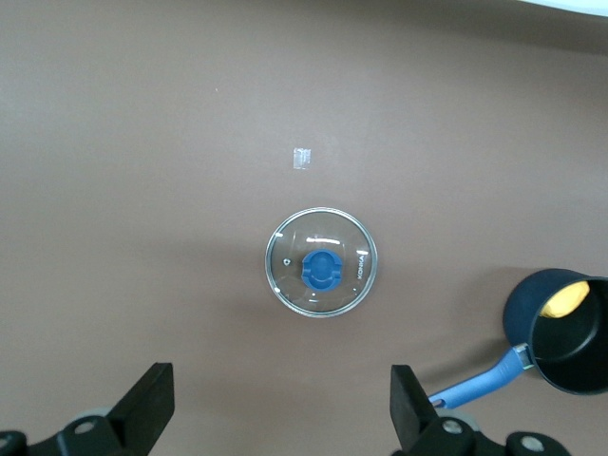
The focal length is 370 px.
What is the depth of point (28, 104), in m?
0.54
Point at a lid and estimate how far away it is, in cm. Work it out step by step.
Location: (321, 256)
Edges: (266, 262), (376, 262)
Size in the image = 376 - 266 = 110 px
True size ≈ 17.1 cm
Depth = focal length · true size / size in the image = 370 · 17.1 / 110 = 57.5 cm
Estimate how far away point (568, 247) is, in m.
0.57
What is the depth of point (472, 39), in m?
0.54
